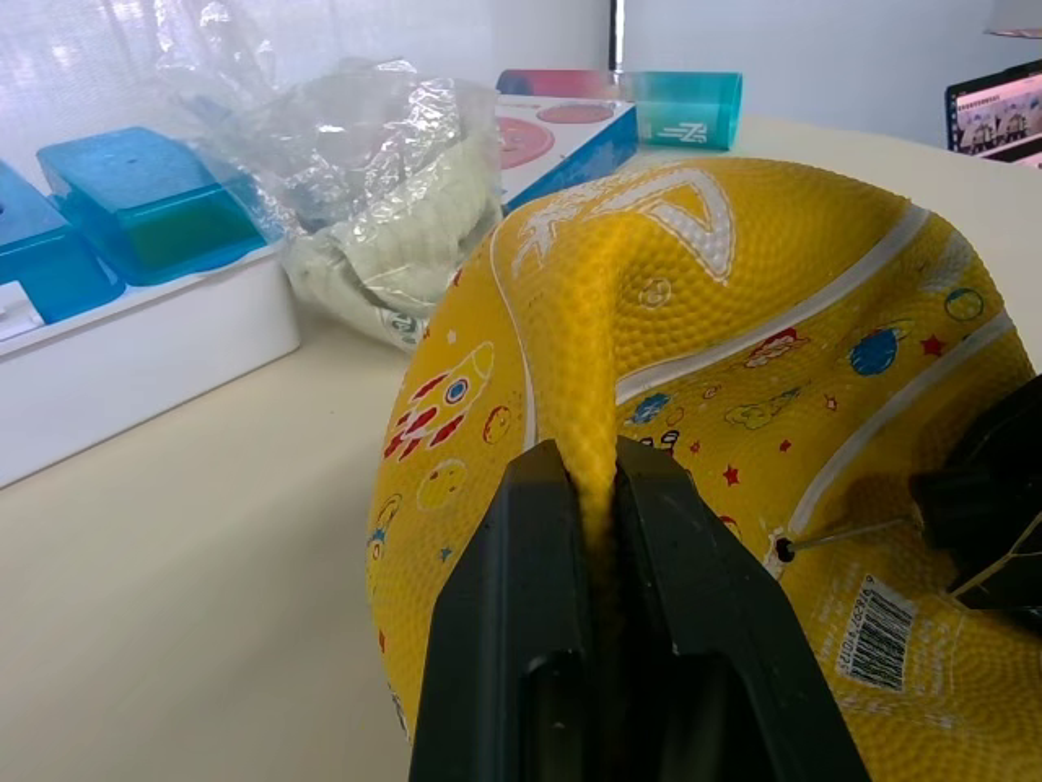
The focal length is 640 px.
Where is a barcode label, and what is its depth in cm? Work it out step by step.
Pixel: (873, 647)
Edges: (849, 624), (907, 640)
Size in pixels = √((907 − 849)² + (640 − 624)²) = 60 px
Actual size ≈ 1.4 cm
Distance from the camera = focal length × actual size ÷ size in pixels = 640 × 1.4 ÷ 60 = 14.9 cm
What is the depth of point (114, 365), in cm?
29.4
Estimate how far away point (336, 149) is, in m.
0.31
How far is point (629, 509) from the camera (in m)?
0.07
